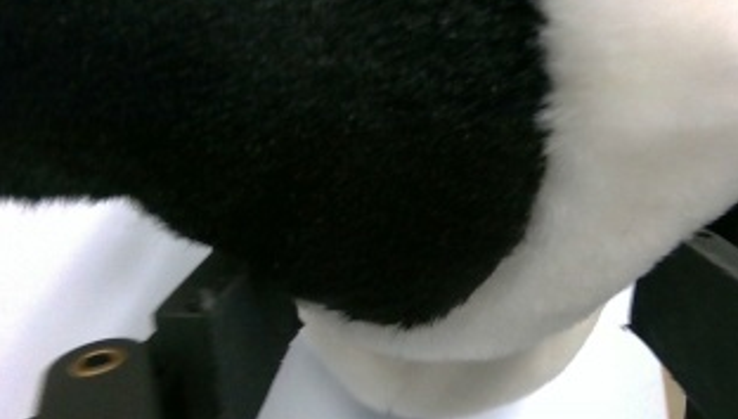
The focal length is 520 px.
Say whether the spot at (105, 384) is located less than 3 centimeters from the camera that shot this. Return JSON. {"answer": false}
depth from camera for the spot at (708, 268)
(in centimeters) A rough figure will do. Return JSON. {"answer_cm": 8}
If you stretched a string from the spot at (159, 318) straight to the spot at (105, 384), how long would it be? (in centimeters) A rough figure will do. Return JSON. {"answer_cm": 1}
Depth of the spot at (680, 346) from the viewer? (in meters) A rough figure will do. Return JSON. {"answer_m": 0.08}
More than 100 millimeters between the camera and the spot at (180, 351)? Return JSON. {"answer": false}
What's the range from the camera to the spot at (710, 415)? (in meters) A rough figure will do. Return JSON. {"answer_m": 0.08}
